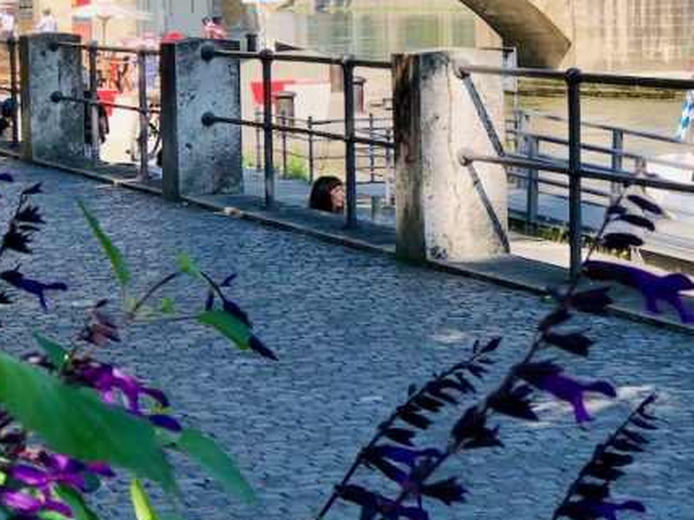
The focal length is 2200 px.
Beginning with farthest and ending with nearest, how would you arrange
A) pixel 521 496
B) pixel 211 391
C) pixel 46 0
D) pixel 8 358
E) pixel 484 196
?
pixel 46 0 → pixel 484 196 → pixel 211 391 → pixel 521 496 → pixel 8 358

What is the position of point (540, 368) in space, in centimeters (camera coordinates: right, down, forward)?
(15, 9, 172)

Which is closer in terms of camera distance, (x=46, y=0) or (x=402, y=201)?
(x=402, y=201)

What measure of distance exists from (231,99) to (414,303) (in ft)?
16.3

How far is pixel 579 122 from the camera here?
918 centimetres

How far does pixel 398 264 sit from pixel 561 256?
77 cm

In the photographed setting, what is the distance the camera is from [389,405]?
22.0ft

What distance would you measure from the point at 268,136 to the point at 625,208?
10.4m

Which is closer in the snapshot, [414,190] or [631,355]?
[631,355]

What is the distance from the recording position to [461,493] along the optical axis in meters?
1.90

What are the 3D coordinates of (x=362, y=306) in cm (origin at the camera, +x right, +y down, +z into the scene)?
(6, 19, 883)

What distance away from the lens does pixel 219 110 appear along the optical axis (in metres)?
13.7

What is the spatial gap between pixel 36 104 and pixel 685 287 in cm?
1540

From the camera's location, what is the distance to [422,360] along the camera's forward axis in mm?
7478

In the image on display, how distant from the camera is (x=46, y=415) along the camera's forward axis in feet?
3.97

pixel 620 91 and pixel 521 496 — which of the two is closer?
pixel 521 496

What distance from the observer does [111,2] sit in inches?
1752

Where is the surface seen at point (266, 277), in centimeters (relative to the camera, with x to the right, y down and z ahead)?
(-35, 8, 982)

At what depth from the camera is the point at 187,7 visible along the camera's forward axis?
52.1 m

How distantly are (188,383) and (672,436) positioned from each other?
71.4 inches

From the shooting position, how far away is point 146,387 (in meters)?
2.20

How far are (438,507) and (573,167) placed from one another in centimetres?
352

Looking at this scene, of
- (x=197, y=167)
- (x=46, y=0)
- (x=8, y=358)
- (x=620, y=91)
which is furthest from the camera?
(x=620, y=91)
